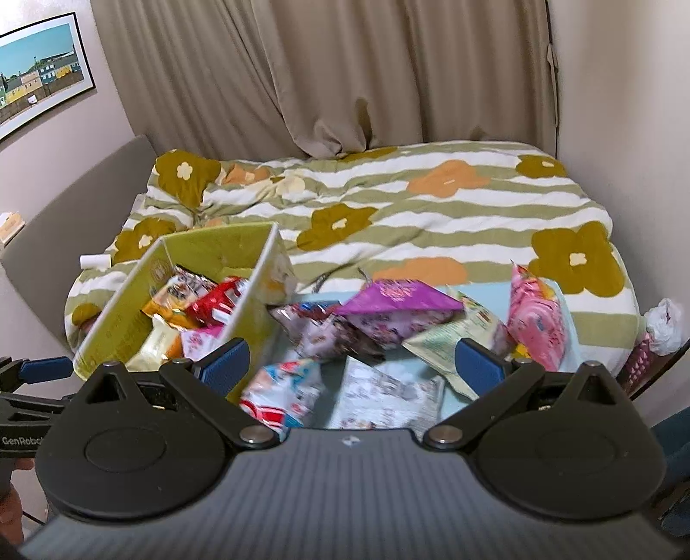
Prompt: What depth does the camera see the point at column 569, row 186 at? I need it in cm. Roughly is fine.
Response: Close to 87 cm.

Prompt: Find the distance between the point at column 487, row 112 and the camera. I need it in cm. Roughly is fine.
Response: Roughly 123 cm.

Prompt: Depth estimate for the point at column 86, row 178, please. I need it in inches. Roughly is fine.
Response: Depth: 42 in.

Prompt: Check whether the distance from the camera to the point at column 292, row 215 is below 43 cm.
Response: No

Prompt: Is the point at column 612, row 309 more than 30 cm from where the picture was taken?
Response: Yes

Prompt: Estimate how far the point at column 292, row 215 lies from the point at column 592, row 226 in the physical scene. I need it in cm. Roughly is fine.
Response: 94 cm or so.

